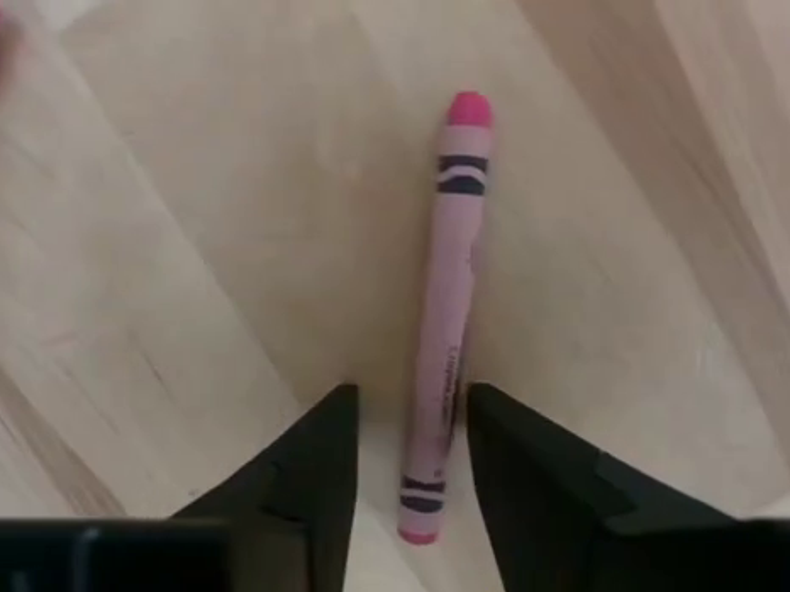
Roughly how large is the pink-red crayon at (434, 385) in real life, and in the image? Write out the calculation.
Physical size ≈ 8.7 cm
Edges: (413, 543), (473, 94)
Apparent size = √((473 − 413)² + (543 − 94)²) = 453 px
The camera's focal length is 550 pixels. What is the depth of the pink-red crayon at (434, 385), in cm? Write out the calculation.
Depth = focal length × physical size / apparent size = 550 × 8.7 / 453 = 10.6 cm
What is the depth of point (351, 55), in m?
0.095
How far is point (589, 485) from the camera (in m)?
0.065
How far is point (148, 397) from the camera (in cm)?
10.6
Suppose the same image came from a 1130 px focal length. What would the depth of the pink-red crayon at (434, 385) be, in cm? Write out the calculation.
Depth = focal length × physical size / apparent size = 1130 × 8.7 / 453 = 21.7 cm
